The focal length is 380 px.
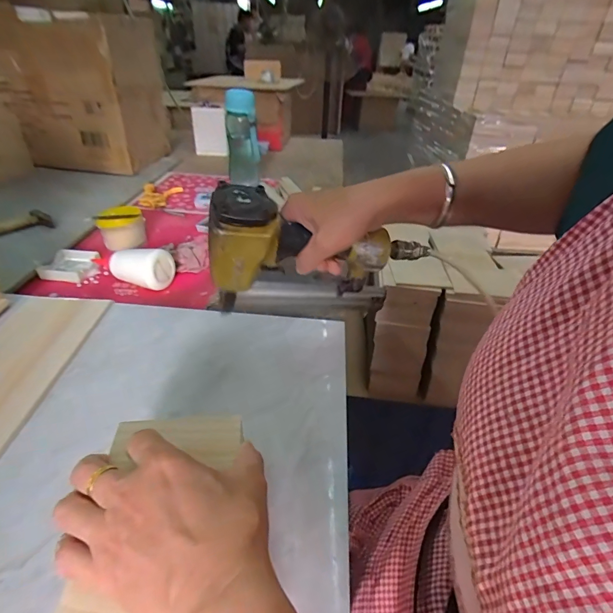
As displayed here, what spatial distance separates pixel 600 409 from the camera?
118mm

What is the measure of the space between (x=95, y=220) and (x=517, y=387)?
29.66 inches

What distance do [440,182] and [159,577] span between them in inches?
14.49

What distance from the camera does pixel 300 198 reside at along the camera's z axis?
0.389 metres

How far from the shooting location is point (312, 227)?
369 mm

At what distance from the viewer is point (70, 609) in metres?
0.212

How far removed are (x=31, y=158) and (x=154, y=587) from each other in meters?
1.184

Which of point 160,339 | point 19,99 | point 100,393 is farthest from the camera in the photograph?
point 19,99

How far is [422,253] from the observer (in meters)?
0.446

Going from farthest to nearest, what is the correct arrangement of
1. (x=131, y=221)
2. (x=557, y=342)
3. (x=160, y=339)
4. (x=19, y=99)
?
(x=19, y=99)
(x=131, y=221)
(x=160, y=339)
(x=557, y=342)

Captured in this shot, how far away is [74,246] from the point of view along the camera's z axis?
2.348 feet

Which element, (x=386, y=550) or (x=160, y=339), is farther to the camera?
(x=160, y=339)

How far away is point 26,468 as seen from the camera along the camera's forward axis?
0.340 meters

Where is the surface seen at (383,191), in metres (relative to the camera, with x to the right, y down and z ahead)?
(0.074, -0.111, 0.362)

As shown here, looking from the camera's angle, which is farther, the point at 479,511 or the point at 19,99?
the point at 19,99

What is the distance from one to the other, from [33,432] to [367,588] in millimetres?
339

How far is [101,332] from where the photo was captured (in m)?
0.490

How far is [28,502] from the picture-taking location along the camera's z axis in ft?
1.042

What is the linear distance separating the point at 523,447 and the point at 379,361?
1.976 feet

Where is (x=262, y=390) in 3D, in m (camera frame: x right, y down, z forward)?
(-0.051, 0.097, 0.431)

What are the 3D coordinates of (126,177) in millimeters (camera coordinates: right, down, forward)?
(-480, -344, 1001)

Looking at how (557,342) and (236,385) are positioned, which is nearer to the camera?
(557,342)

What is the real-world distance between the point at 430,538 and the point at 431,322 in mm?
441
